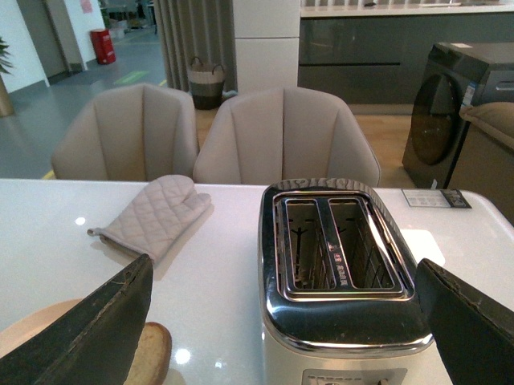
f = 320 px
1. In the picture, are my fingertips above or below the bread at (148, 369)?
above
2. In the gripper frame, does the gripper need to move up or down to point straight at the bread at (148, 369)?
down
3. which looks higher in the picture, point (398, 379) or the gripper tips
the gripper tips
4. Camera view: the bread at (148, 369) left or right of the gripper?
left
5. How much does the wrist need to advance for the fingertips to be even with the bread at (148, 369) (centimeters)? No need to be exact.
13
